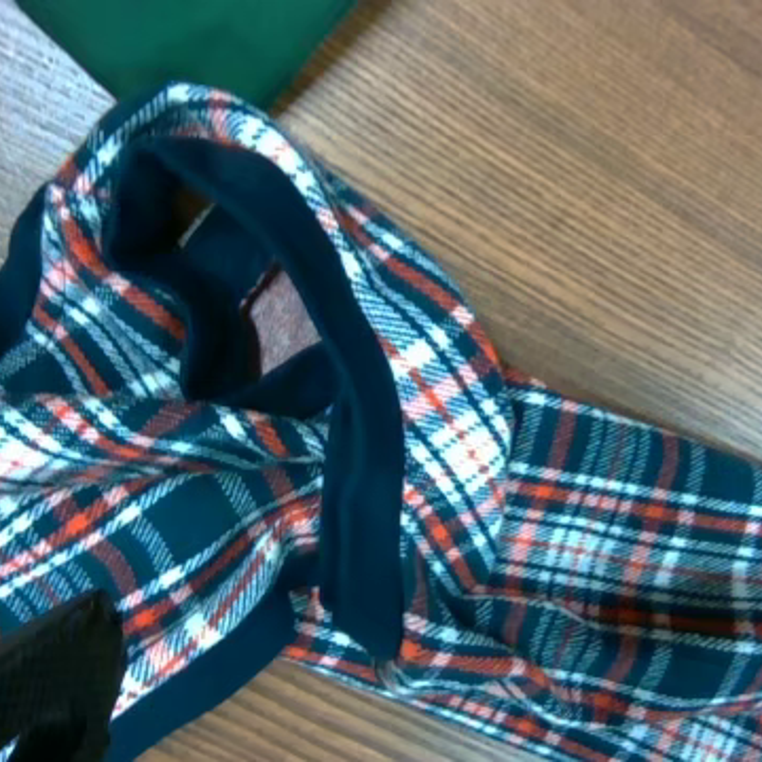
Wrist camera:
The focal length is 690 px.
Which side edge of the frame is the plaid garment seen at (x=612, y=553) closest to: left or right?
Right.
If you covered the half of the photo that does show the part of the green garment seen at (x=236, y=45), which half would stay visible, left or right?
Right.
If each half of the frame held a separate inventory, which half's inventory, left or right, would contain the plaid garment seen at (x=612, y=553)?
Right.
